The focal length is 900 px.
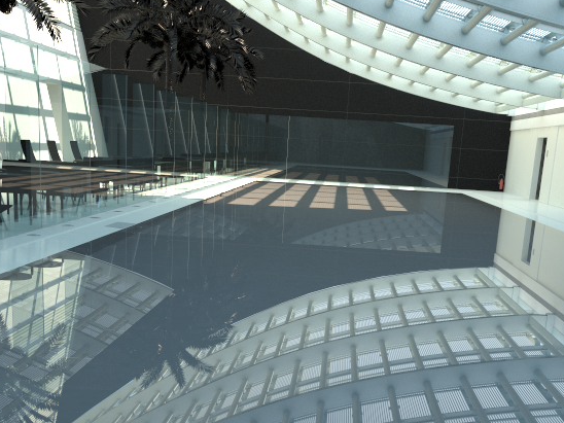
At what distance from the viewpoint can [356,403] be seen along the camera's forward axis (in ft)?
17.8

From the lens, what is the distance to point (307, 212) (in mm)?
21930

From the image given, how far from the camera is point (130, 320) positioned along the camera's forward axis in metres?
7.66

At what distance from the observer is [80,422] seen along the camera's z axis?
476cm

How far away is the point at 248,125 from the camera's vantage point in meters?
40.8

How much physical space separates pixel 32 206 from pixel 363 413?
9.69m

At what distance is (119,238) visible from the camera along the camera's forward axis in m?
14.0

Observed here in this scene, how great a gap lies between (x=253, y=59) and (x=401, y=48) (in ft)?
45.7

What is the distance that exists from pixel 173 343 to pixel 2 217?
21.5ft

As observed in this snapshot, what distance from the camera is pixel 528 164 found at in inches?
1439

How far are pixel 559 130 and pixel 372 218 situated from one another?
44.6ft

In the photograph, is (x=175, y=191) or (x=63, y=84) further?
(x=175, y=191)

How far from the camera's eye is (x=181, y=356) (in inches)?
254

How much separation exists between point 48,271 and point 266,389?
523 cm

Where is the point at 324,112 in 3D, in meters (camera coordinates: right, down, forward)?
(1.89, -4.22, 41.84)

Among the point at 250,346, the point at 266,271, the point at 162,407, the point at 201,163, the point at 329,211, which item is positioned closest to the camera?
the point at 162,407

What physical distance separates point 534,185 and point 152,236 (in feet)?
79.0

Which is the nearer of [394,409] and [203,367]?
[394,409]

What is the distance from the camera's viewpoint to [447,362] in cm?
673

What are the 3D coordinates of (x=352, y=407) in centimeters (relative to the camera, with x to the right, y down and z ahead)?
(43, 117, 537)

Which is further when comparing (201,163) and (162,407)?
(201,163)

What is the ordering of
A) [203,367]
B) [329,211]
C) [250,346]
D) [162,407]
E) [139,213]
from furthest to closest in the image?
[329,211] → [139,213] → [250,346] → [203,367] → [162,407]

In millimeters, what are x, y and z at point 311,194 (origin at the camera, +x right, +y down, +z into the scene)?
(973, -539, 30714)
